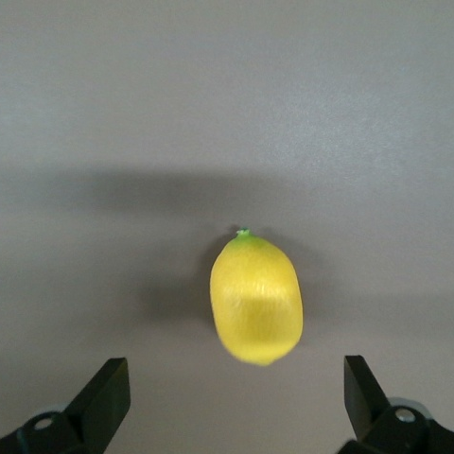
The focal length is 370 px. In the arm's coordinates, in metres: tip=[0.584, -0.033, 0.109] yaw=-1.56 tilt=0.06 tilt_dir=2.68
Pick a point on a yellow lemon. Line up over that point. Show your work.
Yellow lemon: at (256, 299)
Spot straight below the gripper: (245, 309)
Gap right in the picture ≈ 0.007 m
Gap up in the picture ≈ 0.006 m
Picture right, in the arm's axes = (cos(yaw), sin(yaw)) = (cos(-1.56), sin(-1.56)) = (0.011, -1.000)
Picture up, in the arm's axes = (-sin(yaw), cos(yaw)) = (1.000, 0.011)
Move = gap right × picture right + gap up × picture up = 0.007 × (0.011, -1.000) + 0.006 × (1.000, 0.011) = (0.006, -0.007) m
New position = tip + move = (0.584, -0.033) + (0.006, -0.007) = (0.590, -0.040) m
Length of the move = √(0.006² + (-0.007)²) = 0.009 m
Lined up to begin with (within 0.02 m)? 0.009 < 0.02, so yes
